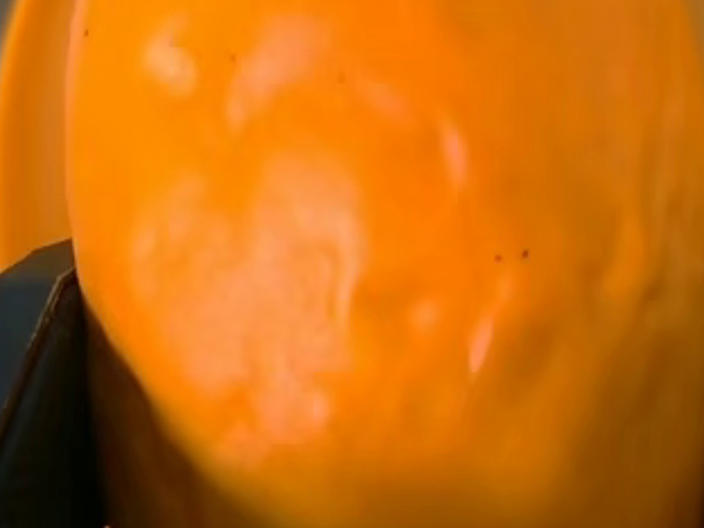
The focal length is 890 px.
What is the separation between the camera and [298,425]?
6.3 cm

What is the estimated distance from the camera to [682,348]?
69 mm

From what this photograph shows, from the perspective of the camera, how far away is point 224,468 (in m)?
0.07

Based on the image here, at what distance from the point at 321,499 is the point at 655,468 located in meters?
0.03

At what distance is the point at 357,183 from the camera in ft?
0.20

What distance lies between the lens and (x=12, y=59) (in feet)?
0.47

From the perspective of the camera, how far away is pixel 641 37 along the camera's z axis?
6.5cm

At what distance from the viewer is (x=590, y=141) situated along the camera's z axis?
62 millimetres

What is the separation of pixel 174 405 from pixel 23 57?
0.321 feet

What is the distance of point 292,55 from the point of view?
0.06m

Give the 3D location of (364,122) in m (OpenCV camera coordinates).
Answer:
(0.001, -0.010, 0.060)

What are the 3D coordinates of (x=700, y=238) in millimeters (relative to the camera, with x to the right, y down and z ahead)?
(26, -2, 69)

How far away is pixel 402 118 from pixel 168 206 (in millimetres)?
19

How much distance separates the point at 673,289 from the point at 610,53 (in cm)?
1.8

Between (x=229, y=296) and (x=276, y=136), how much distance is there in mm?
12

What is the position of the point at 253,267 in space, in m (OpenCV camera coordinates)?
(-0.007, 0.000, 0.064)

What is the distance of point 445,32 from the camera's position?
6.0 centimetres
